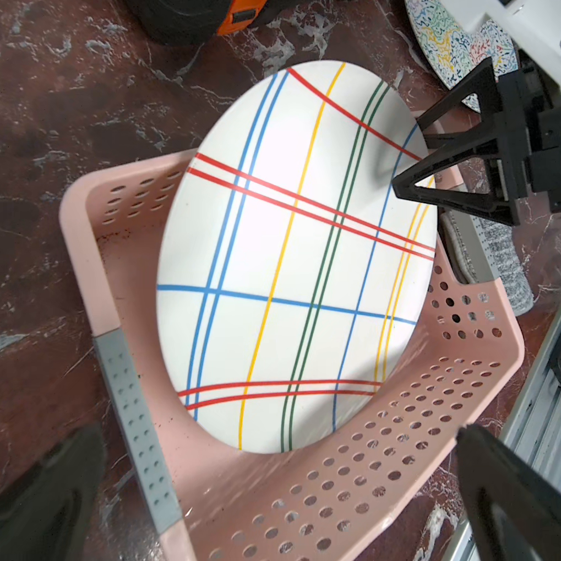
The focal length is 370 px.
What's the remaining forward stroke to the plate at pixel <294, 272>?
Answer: 0.144 meters
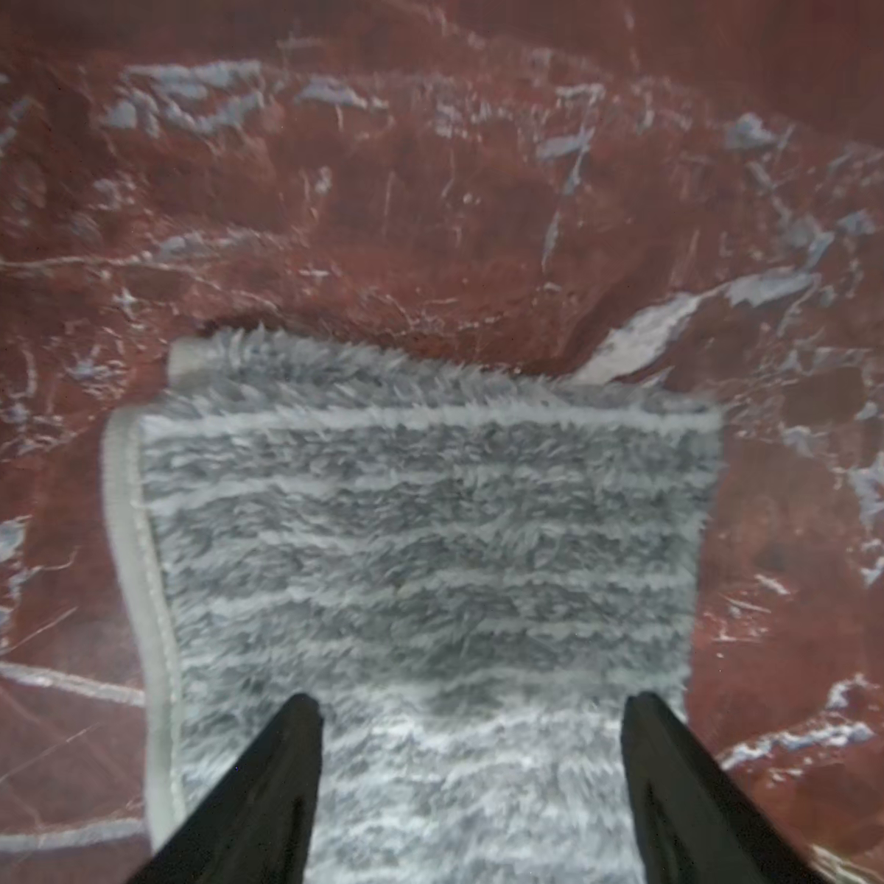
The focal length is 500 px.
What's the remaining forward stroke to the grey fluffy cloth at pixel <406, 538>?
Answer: 0.034 meters
